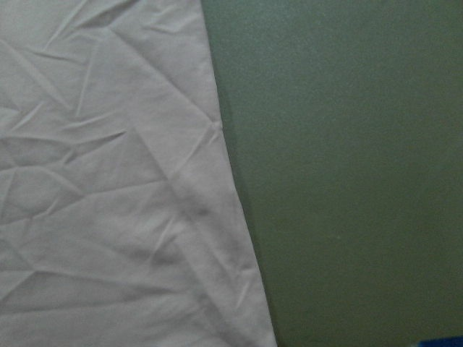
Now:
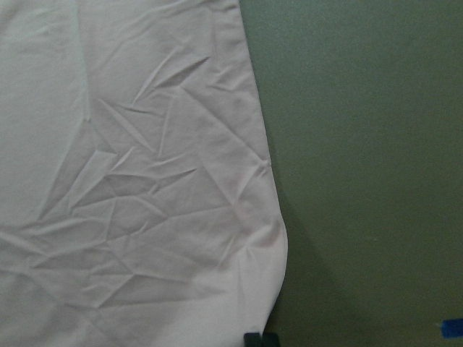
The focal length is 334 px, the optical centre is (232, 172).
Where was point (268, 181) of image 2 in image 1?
[218, 150]
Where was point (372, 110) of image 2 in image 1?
[348, 64]
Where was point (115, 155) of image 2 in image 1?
[17, 112]
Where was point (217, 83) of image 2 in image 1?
[156, 24]
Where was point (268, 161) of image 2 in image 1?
[219, 123]
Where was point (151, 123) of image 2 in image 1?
[68, 72]
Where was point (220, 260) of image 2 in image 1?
[152, 251]
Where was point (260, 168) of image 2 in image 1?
[209, 132]
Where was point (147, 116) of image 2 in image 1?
[64, 64]
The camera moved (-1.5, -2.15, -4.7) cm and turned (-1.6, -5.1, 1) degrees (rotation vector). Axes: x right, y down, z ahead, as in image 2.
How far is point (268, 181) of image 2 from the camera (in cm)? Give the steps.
In image 1: (218, 150)
Lens distortion: small
Without the rotation = (218, 150) rotated by (1.6, 5.1, -1) degrees = (247, 141)
Parallax in y = 141 - 181 = -40 px
Pixels from centre = 141 - 172 = -31 px
Depth = (focal length * move down - pixels from centre * move ahead) / parallax = (334 * (-2.15) - (-31) * (-4.7)) / (-40) = (-718.1 - 145.7) / (-40) = -863.8 / (-40) = 21.6 cm
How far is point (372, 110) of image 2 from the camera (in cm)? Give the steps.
In image 1: (348, 64)
Lens distortion: small
Without the rotation = (348, 64) rotated by (1.6, 5.1, -1) degrees = (382, 47)
Parallax in y = 47 - 110 = -63 px
Pixels from centre = 47 - 172 = -125 px
Depth = (focal length * move down - pixels from centre * move ahead) / parallax = (334 * (-2.15) - (-125) * (-4.7)) / (-63) = (-718.1 - 587.5) / (-63) = -1305.6 / (-63) = 20.7 cm
